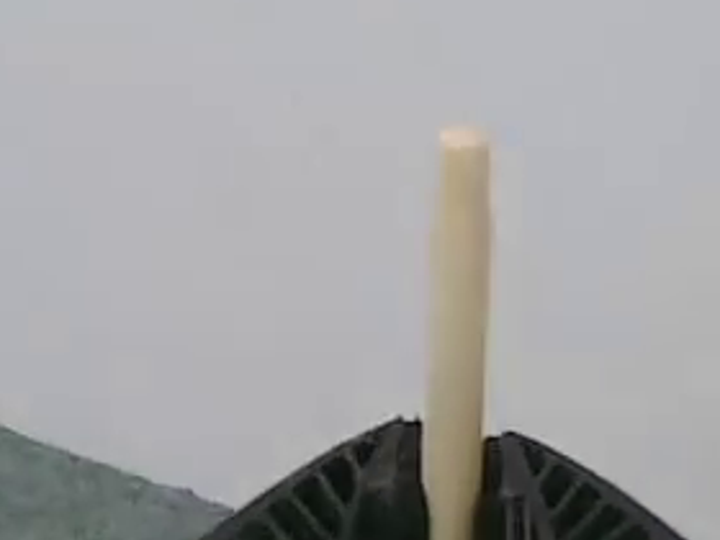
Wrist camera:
Q: For the surface at (x=263, y=423) and the single wooden chopstick at (x=451, y=464), whose distance to the camera is larger?
A: surface at (x=263, y=423)
Q: Need to know if the surface at (x=150, y=335) is further from the camera than the surface at (x=464, y=34). (Y/N)
A: Y
Q: Which is farther from the spot the photo was taken from, the surface at (x=384, y=533) or the surface at (x=631, y=430)?
A: surface at (x=631, y=430)
Q: Give me the depth of the surface at (x=343, y=435). Answer in meters. Just the number.
A: 0.491
Q: Report the depth value at the surface at (x=405, y=57). Answer in meters. Just the number.
A: 0.404
Q: How far do you reckon the single wooden chopstick at (x=451, y=464) is from the surface at (x=384, y=533)? Answer in meters. Just the number.
A: 0.011
Q: I'm wondering how far the surface at (x=150, y=335) is from the surface at (x=464, y=34). Answer in meters. Just the number.
A: 0.196
